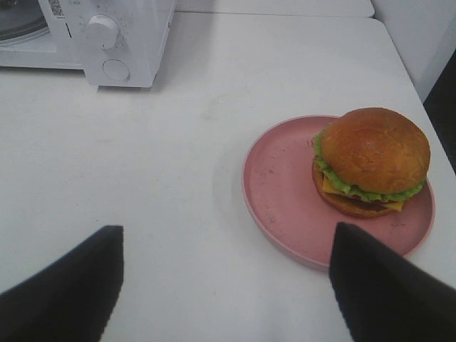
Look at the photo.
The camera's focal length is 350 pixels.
How far from the tips of my gripper is the pink plate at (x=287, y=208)?
Answer: I estimate 29.4 centimetres.
How far from the tips of my gripper is the microwave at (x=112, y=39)?
Answer: I estimate 39.0 centimetres.
How far from the tips of my gripper is the burger?
Answer: I estimate 25.4 centimetres.
